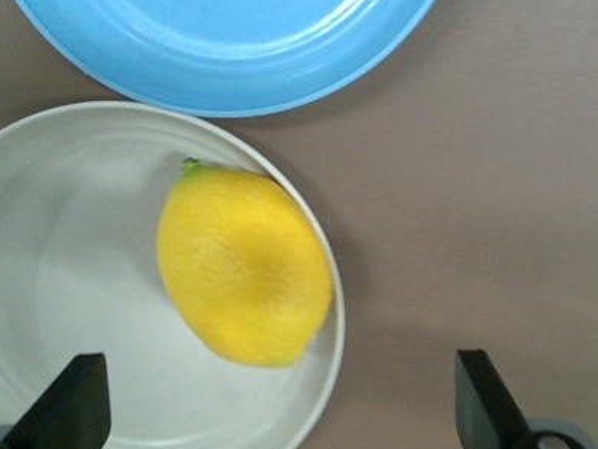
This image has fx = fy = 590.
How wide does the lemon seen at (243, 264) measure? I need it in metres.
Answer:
0.070 metres
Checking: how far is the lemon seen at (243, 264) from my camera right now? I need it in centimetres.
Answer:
21.8 centimetres
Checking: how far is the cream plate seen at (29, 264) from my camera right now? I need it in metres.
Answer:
0.270 metres
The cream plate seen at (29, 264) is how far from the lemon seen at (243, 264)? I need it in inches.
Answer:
4.6 inches
